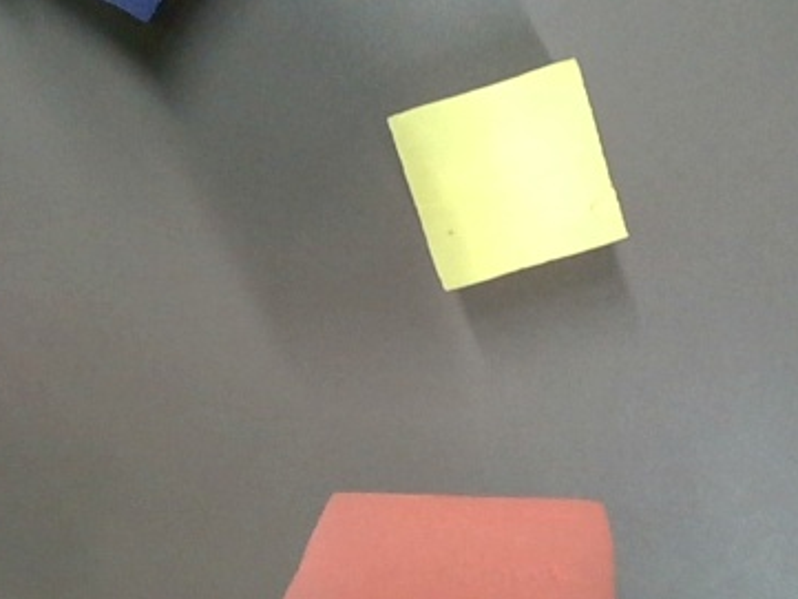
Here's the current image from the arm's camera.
1. How wide is the yellow block at pixel (x=505, y=158), for grasping purposes? No need to be exact.
about 62 mm
2. Work out how far the yellow block at pixel (x=505, y=158) is from the camera's viewpoint. No need to be exact.
about 274 mm
